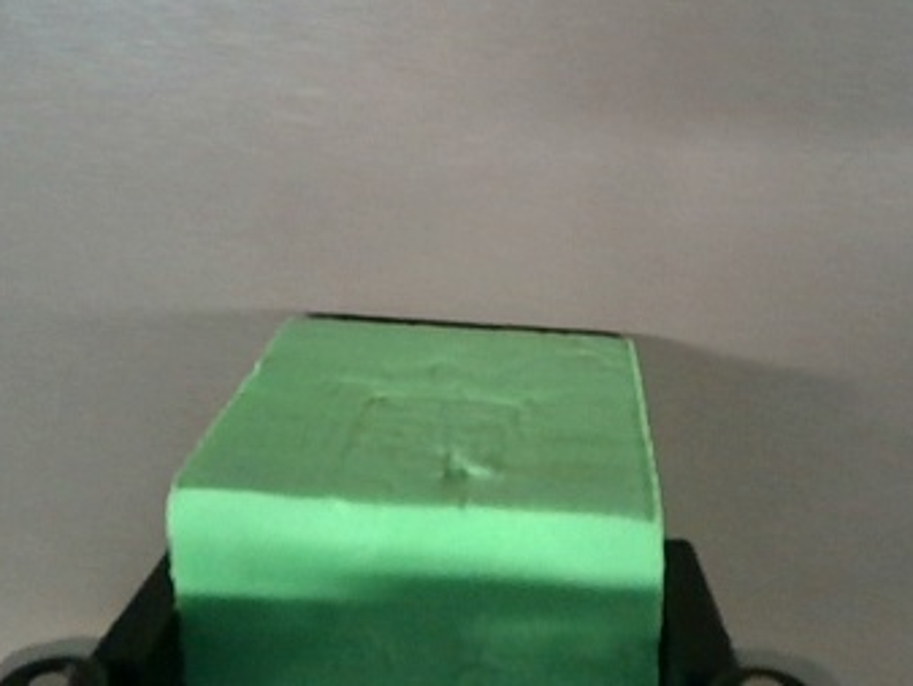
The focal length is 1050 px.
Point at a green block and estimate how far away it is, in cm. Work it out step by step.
Pixel: (415, 513)
Opposite edges: (177, 589), (659, 589)
Size in pixels = 659 - 177 = 482 px
Physical size: about 5.9 cm
Distance from the camera = focal length * physical size / size in pixels = 1050 * 5.9 / 482 = 12.9 cm
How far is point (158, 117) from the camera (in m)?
0.181
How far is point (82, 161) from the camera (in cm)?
18.5
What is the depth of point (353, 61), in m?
0.176
